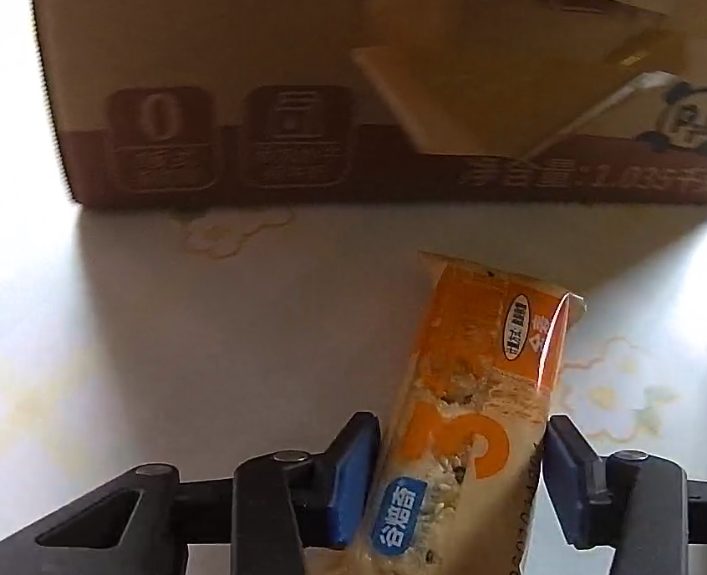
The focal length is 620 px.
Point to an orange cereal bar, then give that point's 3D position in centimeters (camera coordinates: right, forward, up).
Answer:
[470, 386], at (2.8, 14.7, -2.4)

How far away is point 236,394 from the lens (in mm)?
177

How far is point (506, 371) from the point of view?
14.9 centimetres

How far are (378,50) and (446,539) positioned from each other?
12.0cm

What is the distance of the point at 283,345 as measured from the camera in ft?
0.622

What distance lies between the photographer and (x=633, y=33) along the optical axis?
6.60 inches

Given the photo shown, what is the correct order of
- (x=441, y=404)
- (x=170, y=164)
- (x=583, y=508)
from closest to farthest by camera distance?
(x=583, y=508)
(x=441, y=404)
(x=170, y=164)

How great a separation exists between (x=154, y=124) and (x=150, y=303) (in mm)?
56

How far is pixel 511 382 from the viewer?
147mm

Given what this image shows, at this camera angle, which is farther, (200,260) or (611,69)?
(200,260)

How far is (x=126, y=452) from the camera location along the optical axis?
16.2cm

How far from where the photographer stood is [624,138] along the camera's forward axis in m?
0.219

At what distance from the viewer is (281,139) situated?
200 millimetres

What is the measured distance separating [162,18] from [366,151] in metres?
0.083

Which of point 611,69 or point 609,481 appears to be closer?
point 609,481

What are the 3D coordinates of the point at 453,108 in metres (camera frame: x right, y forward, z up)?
(0.025, 0.155, 0.046)

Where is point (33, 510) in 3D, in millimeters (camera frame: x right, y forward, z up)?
(-89, 146, -59)

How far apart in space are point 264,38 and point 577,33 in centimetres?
9.2
